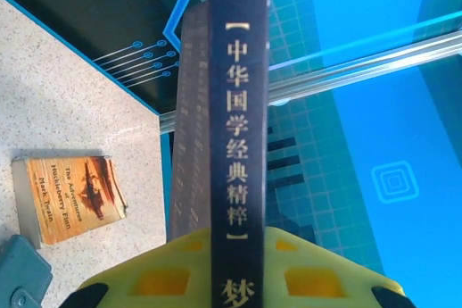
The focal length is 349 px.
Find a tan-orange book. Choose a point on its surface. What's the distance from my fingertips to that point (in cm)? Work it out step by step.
Where the fingertips would meet: at (238, 247), depth ~ 9.3 cm
Tan-orange book: at (74, 197), depth ~ 46.5 cm
Ahead = object depth - fingertip depth = 46.5 - 9.3 = 37.2 cm
Right of the fingertips ~ -21.5 cm
Down from the fingertips ~ 6.9 cm
Total distance = sqrt(ahead**2 + right**2 + down**2) = sqrt(37.2**2 + (-21.5)**2 + 6.9**2) = 43.5 cm
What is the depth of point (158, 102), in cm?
82.4
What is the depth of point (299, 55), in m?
0.740
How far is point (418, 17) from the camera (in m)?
0.682
